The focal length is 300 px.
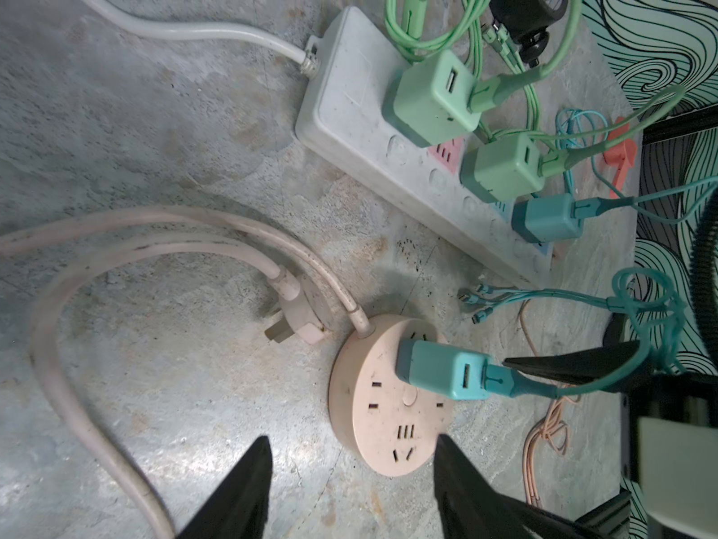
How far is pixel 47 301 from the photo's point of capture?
0.12 meters

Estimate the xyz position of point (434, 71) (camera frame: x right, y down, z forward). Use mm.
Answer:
(39, -95, 160)

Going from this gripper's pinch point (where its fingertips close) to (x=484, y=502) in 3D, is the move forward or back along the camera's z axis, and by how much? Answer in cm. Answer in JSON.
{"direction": "back", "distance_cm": 2.7}

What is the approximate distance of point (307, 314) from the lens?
155 millimetres

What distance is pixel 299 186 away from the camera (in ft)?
0.63

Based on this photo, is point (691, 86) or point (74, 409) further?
point (691, 86)

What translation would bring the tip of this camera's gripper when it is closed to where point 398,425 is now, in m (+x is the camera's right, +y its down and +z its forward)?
(0.029, 0.045, 0.109)

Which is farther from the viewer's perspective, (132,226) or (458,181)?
(458,181)

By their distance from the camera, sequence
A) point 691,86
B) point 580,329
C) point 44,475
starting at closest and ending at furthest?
point 44,475 → point 580,329 → point 691,86

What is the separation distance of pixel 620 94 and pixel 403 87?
2.132 feet

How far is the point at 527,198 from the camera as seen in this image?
30.8 centimetres

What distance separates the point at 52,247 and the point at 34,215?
13 millimetres

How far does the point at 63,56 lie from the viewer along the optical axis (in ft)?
0.42

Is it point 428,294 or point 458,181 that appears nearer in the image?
point 458,181

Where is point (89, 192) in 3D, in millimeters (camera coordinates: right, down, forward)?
(-120, -32, 133)

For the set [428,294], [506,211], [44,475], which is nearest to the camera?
[44,475]

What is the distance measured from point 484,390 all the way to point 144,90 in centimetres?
23.2

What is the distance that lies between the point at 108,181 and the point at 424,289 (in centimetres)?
21.8

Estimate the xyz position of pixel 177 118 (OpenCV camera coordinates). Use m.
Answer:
(-0.092, -0.071, 0.154)

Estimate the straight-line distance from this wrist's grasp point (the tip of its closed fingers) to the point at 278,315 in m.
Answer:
0.10

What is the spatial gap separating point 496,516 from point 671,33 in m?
0.79

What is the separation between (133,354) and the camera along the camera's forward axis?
14.1 cm

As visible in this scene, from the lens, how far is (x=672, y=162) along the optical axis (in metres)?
0.68

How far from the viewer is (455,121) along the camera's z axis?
17.3 centimetres

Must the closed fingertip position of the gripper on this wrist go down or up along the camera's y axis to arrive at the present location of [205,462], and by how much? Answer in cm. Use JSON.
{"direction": "down", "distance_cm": 4.4}

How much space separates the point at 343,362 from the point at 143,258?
0.12m

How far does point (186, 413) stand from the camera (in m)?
0.15
